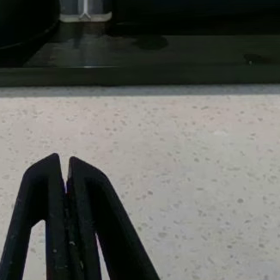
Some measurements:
Does the spot at (102, 24) or the spot at (72, 75) sit farther from the camera? -> The spot at (102, 24).
Judging from the image, how far is the spot at (102, 24) from the spot at (271, 119)? I need it in cm. -> Around 16.8 cm.
How distant is the spot at (185, 244) from the spot at (14, 112)? I need it in cm. -> Around 16.3 cm.
The spot at (278, 240) is it farther from camera than the spot at (14, 112)? -> No.
